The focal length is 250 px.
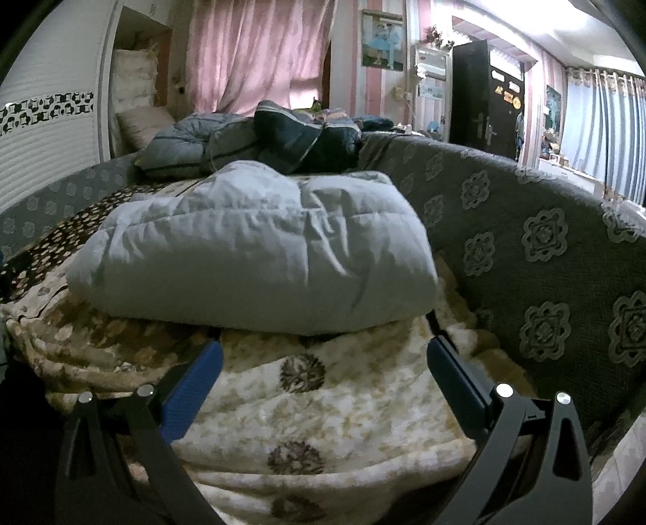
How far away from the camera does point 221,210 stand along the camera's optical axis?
0.923 feet

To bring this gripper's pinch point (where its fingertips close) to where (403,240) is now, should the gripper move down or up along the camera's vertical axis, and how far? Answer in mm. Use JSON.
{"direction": "up", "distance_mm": 67}

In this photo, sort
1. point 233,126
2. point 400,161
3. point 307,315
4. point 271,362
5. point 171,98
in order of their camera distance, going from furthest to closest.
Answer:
point 171,98 > point 233,126 > point 400,161 > point 307,315 > point 271,362

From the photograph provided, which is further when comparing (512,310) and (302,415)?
(512,310)

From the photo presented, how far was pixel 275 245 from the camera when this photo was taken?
0.271 metres

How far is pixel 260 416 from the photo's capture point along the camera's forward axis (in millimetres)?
205

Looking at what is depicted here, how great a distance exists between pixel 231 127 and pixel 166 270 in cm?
131.9

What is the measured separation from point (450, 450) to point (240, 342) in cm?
26.4

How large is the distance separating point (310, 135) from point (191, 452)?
1.309 meters

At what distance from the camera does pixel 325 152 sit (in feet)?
3.864

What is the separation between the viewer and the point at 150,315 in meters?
0.283

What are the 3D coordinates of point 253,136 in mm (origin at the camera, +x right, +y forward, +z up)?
(-390, 1198, 716)

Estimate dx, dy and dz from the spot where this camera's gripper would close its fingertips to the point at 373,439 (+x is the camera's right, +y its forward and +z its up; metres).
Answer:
(0.044, 0.055, -0.122)

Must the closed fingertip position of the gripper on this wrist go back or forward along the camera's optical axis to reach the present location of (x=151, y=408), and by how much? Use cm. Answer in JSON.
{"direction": "back", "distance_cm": 7.3}

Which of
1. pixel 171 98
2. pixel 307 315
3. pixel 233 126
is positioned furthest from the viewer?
pixel 171 98

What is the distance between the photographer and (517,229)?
27.6cm

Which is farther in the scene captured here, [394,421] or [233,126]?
[233,126]

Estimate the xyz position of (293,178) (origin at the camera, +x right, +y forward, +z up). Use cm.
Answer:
(-14.1, 109.8, 41.0)

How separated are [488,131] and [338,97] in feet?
4.949

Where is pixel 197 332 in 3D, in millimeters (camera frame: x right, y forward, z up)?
(-172, 299, -90)

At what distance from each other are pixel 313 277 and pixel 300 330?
0.070 m

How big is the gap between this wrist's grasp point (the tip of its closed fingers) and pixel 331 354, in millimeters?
152

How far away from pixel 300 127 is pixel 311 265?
1.139 m

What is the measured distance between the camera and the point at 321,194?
329 mm

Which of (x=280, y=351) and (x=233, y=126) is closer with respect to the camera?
(x=280, y=351)

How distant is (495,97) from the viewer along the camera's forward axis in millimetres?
2057

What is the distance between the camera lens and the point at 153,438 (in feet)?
0.139
